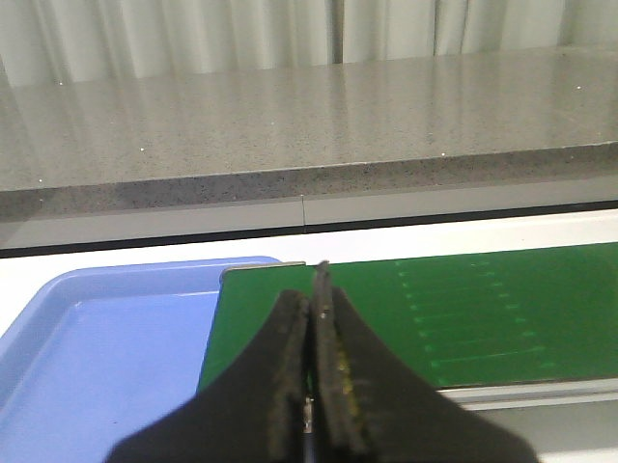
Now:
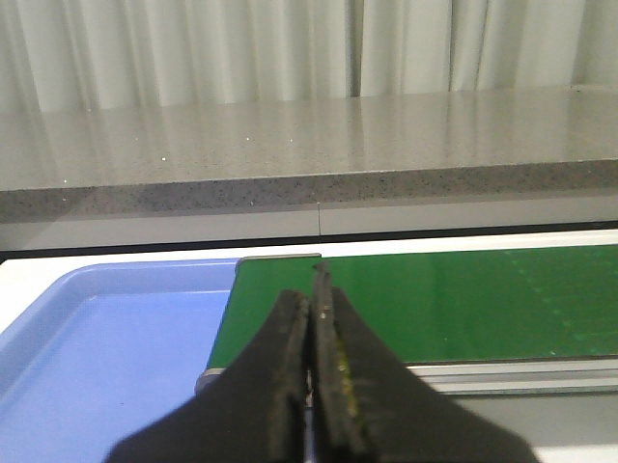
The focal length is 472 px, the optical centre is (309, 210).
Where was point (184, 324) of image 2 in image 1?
[172, 331]
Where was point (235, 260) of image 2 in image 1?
[220, 264]
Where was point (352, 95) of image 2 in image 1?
[335, 61]
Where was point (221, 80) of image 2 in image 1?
[198, 49]
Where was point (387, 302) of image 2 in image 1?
[371, 318]
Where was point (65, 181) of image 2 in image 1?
[40, 181]
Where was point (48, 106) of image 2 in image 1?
[18, 81]
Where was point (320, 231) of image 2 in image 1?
[304, 222]
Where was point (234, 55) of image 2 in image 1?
[210, 23]
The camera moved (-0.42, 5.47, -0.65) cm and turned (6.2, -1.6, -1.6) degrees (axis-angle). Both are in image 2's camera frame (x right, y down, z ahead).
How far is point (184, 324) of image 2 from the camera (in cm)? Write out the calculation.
In image 1: (172, 331)
Lens distortion: small
With the camera's turn undone = (172, 331) rotated by (-6.2, 1.6, 1.6) degrees = (178, 382)
Disparity in y = 382 − 324 = 58 px
Pixels from centre = 382 − 210 = 172 px
Depth = (focal length × move down − pixels from centre × move ahead) ÷ disparity = (472 × 5.47 − 172 × (-0.65)) ÷ 58 = (2581.84 − (-111.8)) ÷ 58 = 2693.64 ÷ 58 = 46.4 cm
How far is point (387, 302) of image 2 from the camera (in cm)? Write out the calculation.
In image 1: (371, 318)
Lens distortion: small
With the camera's turn undone = (371, 318) rotated by (-6.2, 1.6, 1.6) degrees = (383, 376)
Disparity in y = 376 − 302 = 74 px
Pixels from centre = 376 − 210 = 166 px
Depth = (focal length × move down − pixels from centre × move ahead) ÷ disparity = (472 × 5.47 − 166 × (-0.65)) ÷ 74 = (2581.84 − (-107.9)) ÷ 74 = 2689.74 ÷ 74 = 36.3 cm
